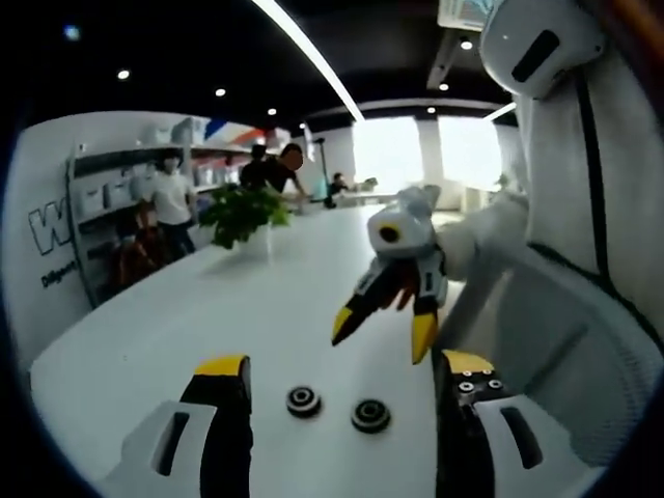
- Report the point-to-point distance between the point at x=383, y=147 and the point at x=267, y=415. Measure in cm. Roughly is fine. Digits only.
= 528
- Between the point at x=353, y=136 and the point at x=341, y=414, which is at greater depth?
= point at x=353, y=136
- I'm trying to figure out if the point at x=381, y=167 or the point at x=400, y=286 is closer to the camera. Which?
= point at x=400, y=286
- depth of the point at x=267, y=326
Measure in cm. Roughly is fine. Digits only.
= 40
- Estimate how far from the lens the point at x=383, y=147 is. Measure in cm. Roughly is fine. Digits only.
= 462
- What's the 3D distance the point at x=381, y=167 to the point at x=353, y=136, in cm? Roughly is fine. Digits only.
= 103
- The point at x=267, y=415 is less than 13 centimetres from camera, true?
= no
